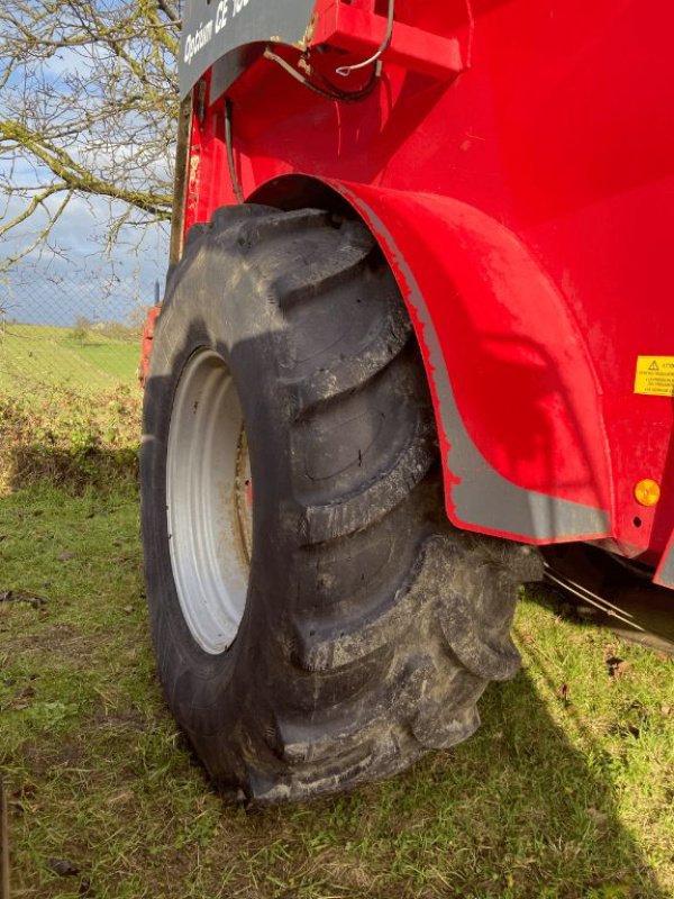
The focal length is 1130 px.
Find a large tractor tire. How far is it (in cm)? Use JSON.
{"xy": [308, 516], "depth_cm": 305.6}
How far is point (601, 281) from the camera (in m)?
2.95
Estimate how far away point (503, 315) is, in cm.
299.3
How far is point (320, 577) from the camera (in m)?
3.08
